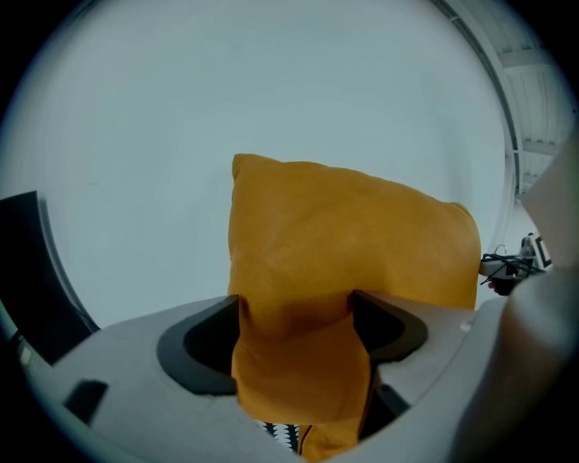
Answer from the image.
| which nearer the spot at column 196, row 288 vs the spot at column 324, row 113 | The spot at column 324, row 113. |
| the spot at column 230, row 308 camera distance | 9 cm. |
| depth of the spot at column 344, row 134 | 18 cm. |
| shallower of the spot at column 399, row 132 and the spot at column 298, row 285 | The spot at column 298, row 285. |
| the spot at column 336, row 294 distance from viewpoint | 10 cm. |
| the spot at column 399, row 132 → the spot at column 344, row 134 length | 13 cm. |
